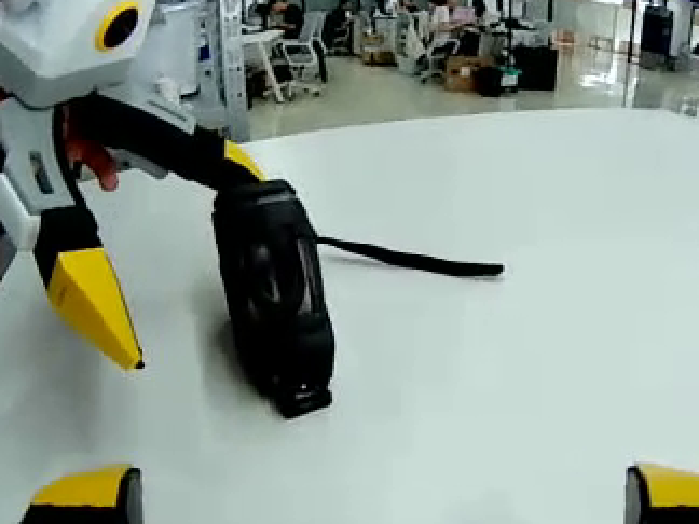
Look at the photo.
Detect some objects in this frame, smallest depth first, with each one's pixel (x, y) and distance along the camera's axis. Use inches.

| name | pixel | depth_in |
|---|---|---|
| gray mesh chair | [300, 54] | 164.1 |
| cardboard box | [458, 76] | 176.7 |

